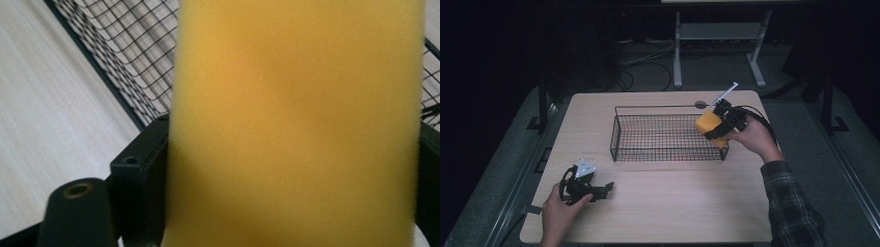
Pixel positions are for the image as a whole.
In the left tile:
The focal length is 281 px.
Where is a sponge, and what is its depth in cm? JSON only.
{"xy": [294, 120], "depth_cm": 7.1}
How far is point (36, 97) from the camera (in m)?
0.221
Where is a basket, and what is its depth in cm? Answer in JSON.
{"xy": [101, 23], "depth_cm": 23.4}
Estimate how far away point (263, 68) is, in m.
0.070
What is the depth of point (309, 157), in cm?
7.1
